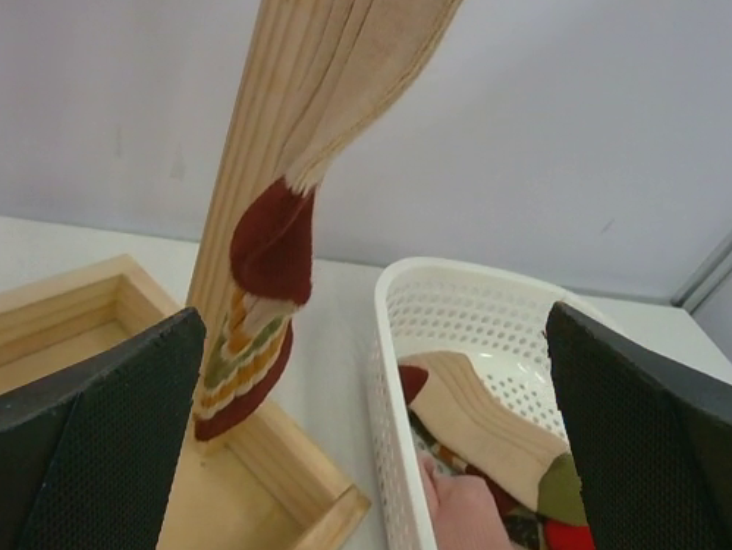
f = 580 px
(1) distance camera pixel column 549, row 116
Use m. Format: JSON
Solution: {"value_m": 0.546}
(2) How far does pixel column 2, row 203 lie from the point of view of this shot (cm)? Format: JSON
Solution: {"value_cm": 46.9}
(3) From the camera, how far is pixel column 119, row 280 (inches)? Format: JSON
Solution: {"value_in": 15.4}
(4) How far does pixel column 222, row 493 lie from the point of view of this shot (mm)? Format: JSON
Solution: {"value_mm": 348}
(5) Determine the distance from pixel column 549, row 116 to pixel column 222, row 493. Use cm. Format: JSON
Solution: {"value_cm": 43.5}
